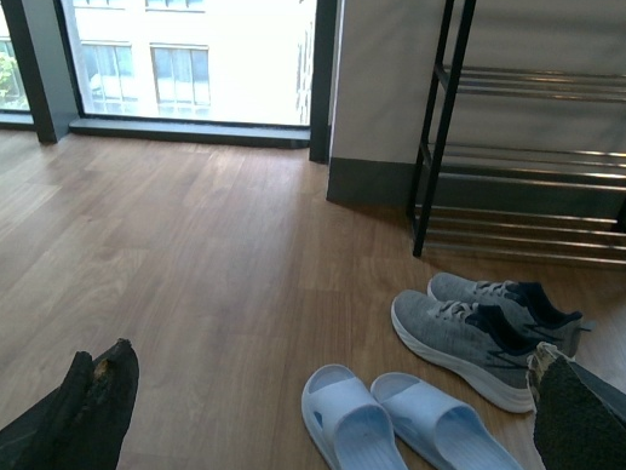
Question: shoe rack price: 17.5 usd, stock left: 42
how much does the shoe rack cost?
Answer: the shoe rack costs 17.5 usd.

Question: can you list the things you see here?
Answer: there's a pair of light blue slides, a pair of grey sneakers, a black metal rack, a wood-look floor, a window and two dark gripper fingers.

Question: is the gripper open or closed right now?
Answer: it's open

Question: Let me know the depth of the spot at column 113, row 284. Give it in centimeters.
Answer: 86.4 centimeters

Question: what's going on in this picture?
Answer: a gripper is held over a wood-look floor with some footwear on it, near an empty-looking metal rack and a bright window.

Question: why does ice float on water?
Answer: ice is less dense than liquid water, so it floats.

Question: depth of the slides at column 413, row 443
Give it in centimeters.
Answer: 61.0 centimeters

